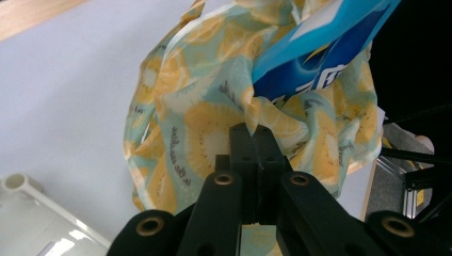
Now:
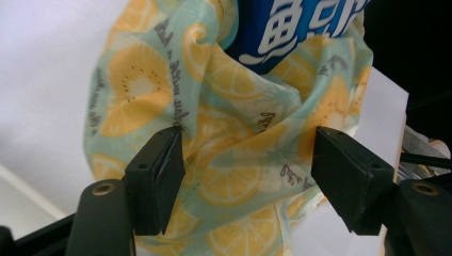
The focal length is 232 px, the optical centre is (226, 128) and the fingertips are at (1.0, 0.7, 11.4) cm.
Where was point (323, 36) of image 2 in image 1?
[298, 125]
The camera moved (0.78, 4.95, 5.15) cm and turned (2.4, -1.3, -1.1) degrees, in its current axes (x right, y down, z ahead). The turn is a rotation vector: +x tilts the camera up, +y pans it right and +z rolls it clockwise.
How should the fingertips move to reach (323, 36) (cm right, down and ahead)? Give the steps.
Same point in image 1: (298, 125)
Lens distortion: small
With the camera's turn undone = (298, 125) rotated by (-2.4, 1.3, 1.1) degrees = (304, 136)
Shift in y = 136 - 36 = 100 px
Pixels from centre = 136 - 128 = 8 px
Depth = (focal length · move down - pixels from centre · move ahead) / shift = (232 · 4.95 - 8 · 5.15) / 100 = (1148.4 - 41.2) / 100 = 1107.2 / 100 = 11.1 cm
Right of the camera = (x - centre x) · depth / focal length = (323 - 226) · 11.1 / 232 = 4.6 cm
Down from the camera = (y - centre y) · depth / focal length = (36 - 128) · 11.1 / 232 = -4.4 cm
Offset = (right, down, depth) - fingertips = (4.6, -4.4, 11.1) - (1.0, 0.7, 11.4) = (3.6, -5.1, -0.3) cm
Between the fingers? no
